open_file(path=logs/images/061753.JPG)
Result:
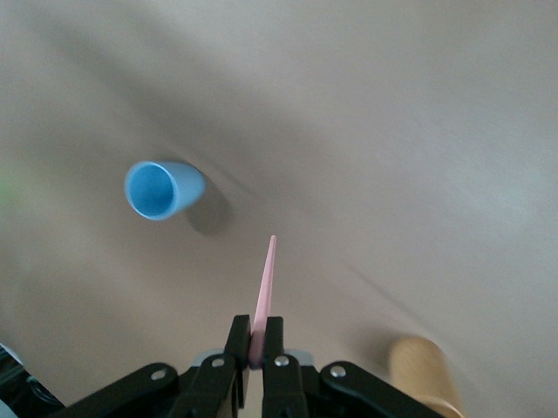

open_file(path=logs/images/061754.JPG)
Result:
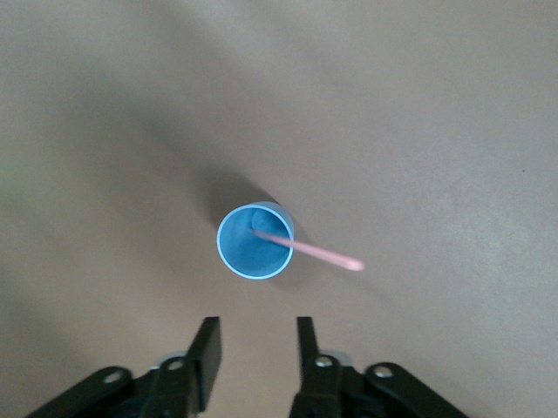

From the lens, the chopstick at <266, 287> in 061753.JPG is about 20.5 cm away.
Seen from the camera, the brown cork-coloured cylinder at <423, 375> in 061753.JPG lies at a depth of 41.5 cm.
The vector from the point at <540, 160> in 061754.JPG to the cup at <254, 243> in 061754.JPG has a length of 34.5 cm.
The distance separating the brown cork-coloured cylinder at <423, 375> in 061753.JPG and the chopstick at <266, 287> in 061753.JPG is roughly 32.2 cm.
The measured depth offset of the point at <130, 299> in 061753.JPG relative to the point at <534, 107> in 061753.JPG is 22.4 cm.
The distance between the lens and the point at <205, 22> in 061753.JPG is 48.5 cm.
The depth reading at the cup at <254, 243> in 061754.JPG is 41.9 cm.
